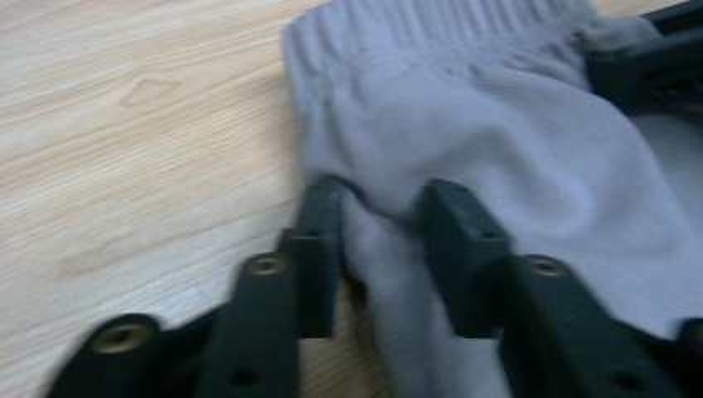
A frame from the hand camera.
Which is nearer in depth, pixel 143,53 or pixel 393,296?
=> Pixel 393,296.
What's the distance to pixel 463,174 from the camera position? [centimeters] Roughly is fine.
=> 10 centimeters.
Guess how far the grey cloth @ 499,140 is from the lens. [centimeters] Roughly is fine.
=> 11 centimeters.
What is the distance between the camera and pixel 133,174? [centimeters] Roughly is fine.
=> 12 centimeters.
i need the depth for pixel 73,257
[centimeters] Roughly is fine.
=> 10 centimeters.
